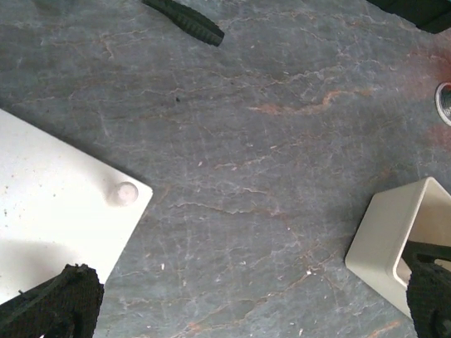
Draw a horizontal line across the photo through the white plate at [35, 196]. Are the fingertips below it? Yes.
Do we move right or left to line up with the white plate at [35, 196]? Left.
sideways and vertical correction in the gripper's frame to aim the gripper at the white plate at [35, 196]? Left 15.2 cm, down 3.1 cm.
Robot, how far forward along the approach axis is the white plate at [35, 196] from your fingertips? About 11.9 cm.
